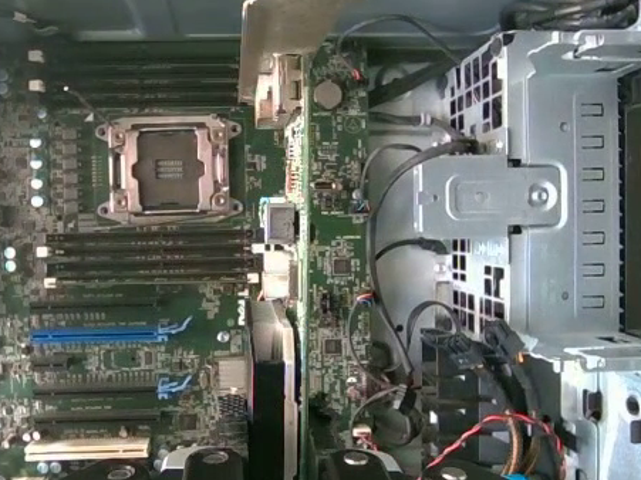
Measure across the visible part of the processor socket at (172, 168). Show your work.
Physical size ≈ 8.3 cm
Opposite edges: (110, 170), (228, 168)
Apparent size = √((228 − 110)² + (170 − 168)²) = 118 px
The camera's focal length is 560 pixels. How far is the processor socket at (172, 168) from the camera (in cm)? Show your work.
Depth = focal length × physical size / apparent size = 560 × 8.3 / 118 = 39.4 cm
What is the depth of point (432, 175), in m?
0.326
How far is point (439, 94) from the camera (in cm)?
42.3
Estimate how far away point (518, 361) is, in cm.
32.1
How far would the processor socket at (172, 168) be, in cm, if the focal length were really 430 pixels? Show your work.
Depth = focal length × physical size / apparent size = 430 × 8.3 / 118 = 30.2 cm
